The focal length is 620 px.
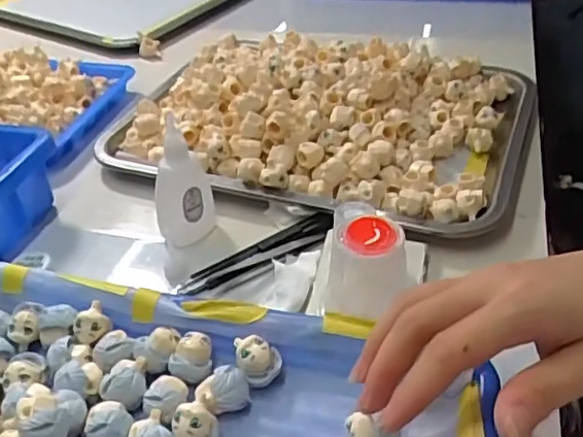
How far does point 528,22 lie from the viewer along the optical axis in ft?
2.505

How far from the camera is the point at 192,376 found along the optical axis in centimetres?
34.8

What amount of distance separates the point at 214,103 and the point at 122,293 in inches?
8.15

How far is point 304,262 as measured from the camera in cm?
42.3

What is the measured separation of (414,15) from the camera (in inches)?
32.91

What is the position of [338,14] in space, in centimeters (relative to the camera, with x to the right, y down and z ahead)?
(6.5, -28.1, 85.4)

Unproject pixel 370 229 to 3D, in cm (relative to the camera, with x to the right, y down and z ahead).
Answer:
(4.5, 0.6, 35.0)

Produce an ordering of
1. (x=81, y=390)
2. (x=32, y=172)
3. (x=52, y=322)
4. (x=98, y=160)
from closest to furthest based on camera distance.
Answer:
(x=81, y=390), (x=52, y=322), (x=32, y=172), (x=98, y=160)

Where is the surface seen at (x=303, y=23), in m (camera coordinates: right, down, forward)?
(0.016, -0.272, 0.861)

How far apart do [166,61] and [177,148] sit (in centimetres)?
34.3

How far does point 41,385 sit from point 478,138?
37.7cm

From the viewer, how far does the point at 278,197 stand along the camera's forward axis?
47.0cm

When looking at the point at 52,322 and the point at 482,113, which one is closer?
the point at 52,322

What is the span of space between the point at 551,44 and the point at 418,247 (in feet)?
2.015

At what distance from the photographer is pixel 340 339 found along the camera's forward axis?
13.61 inches

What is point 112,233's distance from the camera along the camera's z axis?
492mm

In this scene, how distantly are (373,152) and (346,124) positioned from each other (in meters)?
0.039

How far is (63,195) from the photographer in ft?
1.698

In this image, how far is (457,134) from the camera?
0.523 meters

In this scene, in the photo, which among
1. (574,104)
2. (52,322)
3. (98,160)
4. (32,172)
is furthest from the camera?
(574,104)

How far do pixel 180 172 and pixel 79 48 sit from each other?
39.6cm

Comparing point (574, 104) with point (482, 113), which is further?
point (574, 104)
